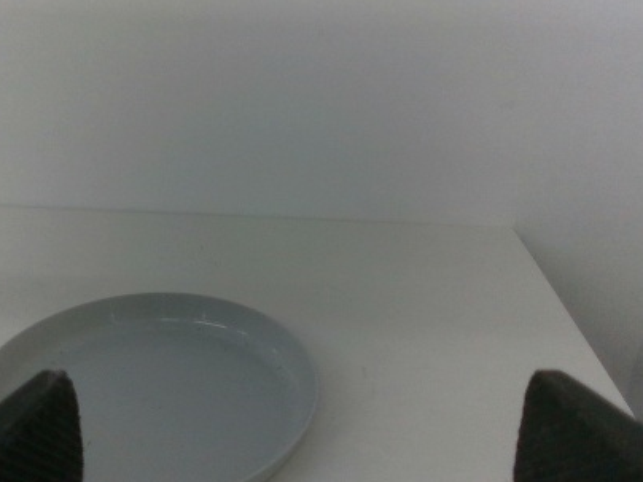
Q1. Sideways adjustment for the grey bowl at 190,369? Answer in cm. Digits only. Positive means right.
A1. -4.9

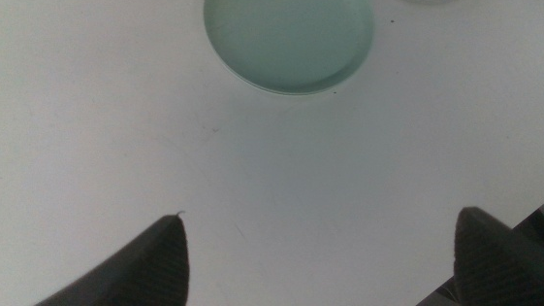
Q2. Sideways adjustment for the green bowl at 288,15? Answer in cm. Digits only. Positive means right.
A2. -2.3

